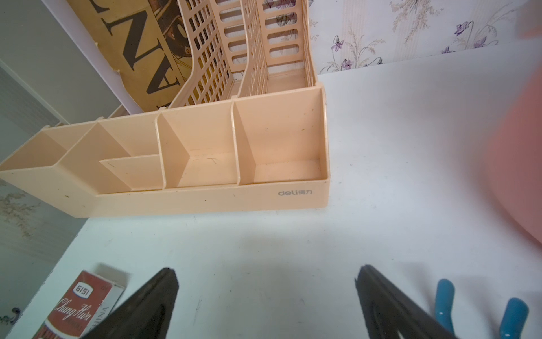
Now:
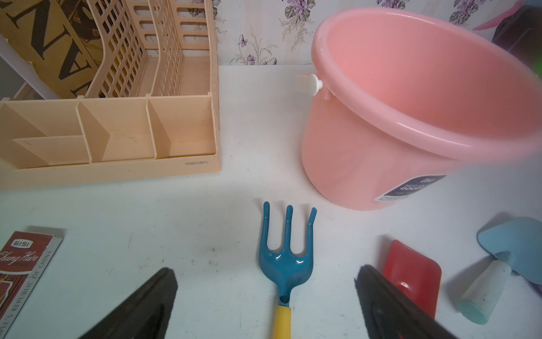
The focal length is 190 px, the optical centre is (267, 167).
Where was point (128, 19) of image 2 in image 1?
[218, 41]
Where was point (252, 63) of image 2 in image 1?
[348, 68]
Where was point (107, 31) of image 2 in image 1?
[197, 48]
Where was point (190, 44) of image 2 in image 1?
[276, 59]
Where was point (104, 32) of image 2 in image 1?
[195, 48]
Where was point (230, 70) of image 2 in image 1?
[324, 77]
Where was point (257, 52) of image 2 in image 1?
[356, 54]
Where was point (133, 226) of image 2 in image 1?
[204, 286]
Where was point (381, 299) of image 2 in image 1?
on the gripper
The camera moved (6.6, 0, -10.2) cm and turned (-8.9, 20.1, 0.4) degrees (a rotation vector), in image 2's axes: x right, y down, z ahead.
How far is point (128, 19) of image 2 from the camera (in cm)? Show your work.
Match in image 1: (218, 41)
Lens distortion: small, but non-square pixels can throw off triangulation
Depth by eye ≈ 36.9 cm
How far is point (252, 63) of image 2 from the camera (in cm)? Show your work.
Match in image 1: (348, 68)
Lens distortion: small, but non-square pixels can throw off triangulation
Depth by eye ≈ 50.3 cm
